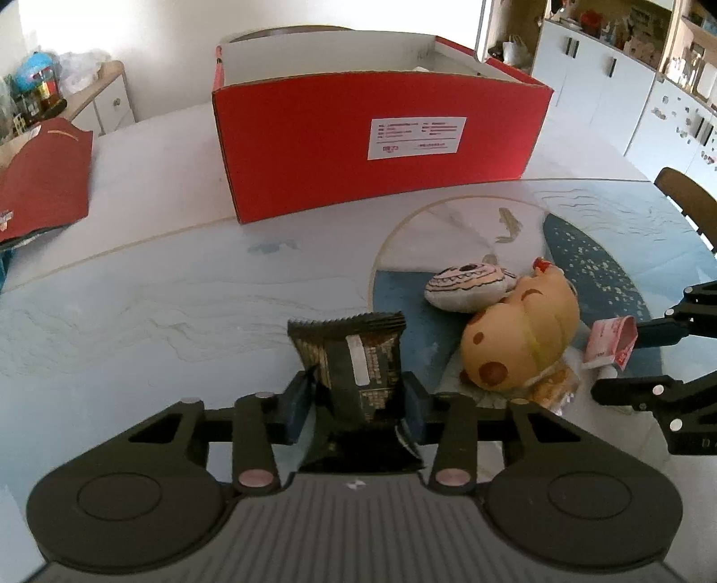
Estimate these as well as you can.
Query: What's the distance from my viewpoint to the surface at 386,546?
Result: Maybe 4.3 cm.
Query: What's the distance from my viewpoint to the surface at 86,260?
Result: Maybe 21.9 cm.
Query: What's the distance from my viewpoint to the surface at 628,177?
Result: Maybe 36.2 cm.
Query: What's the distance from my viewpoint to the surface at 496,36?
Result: Maybe 212.4 cm.
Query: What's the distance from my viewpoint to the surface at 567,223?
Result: Maybe 26.9 cm.
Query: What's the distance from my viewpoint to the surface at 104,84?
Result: Maybe 58.2 cm.
